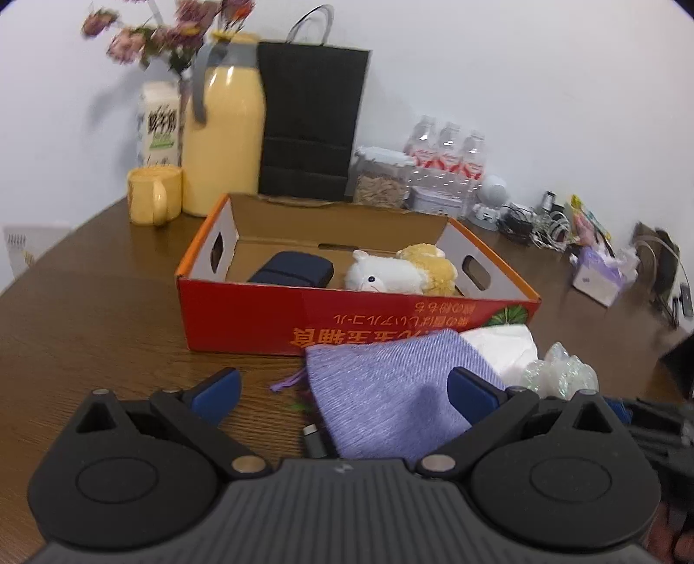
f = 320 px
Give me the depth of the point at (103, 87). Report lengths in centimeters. 52.8 cm from the camera.
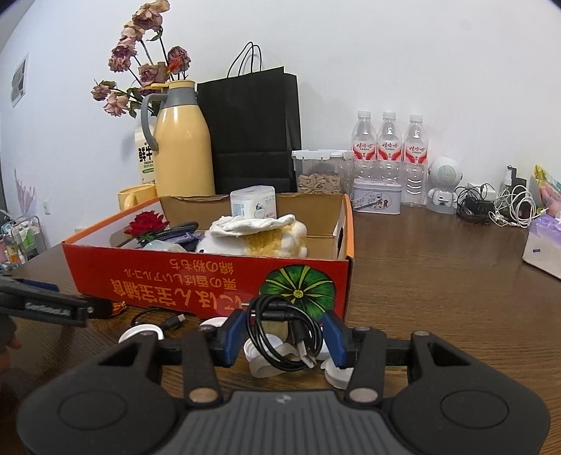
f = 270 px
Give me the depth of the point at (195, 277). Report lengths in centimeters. 21.5 cm from the camera.
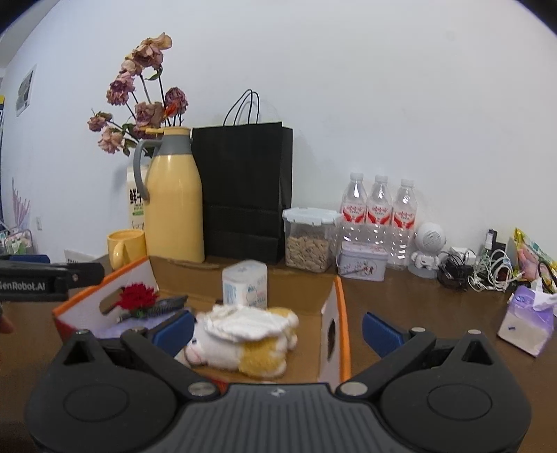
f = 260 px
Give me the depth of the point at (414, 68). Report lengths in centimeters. 47.4 cm from the camera.
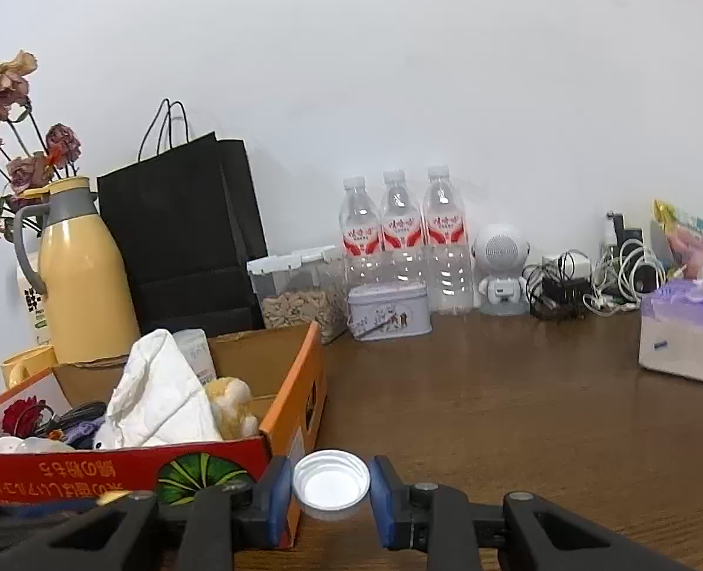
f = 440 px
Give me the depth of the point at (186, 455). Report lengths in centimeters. 18.4 cm from the camera.
